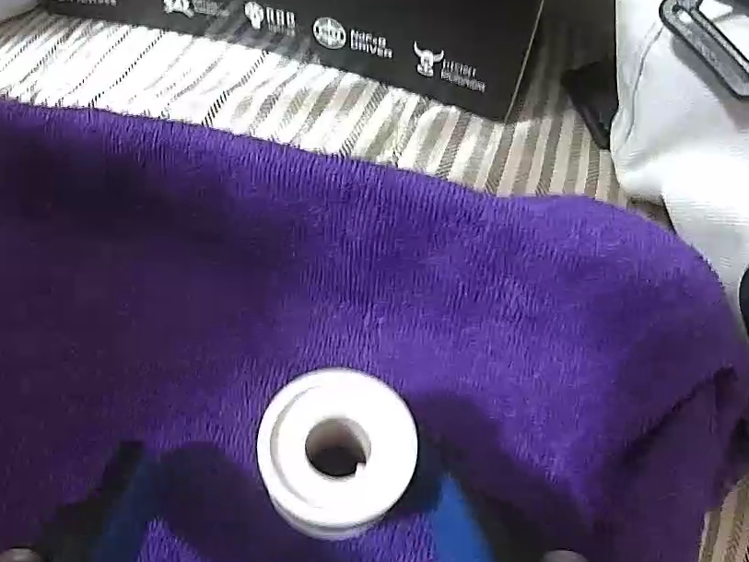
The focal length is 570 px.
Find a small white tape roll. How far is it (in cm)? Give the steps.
Pixel: (336, 439)
Edge pixels: (280, 512), (390, 388)
Size in pixels = √((390 − 280)² + (512 − 388)²) = 166 px
True size ≈ 3.0 cm
Depth = focal length × true size ÷ size in pixels = 570 × 3.0 ÷ 166 = 10.3 cm
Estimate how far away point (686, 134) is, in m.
0.116
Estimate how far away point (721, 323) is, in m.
0.092
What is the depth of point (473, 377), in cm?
12.9
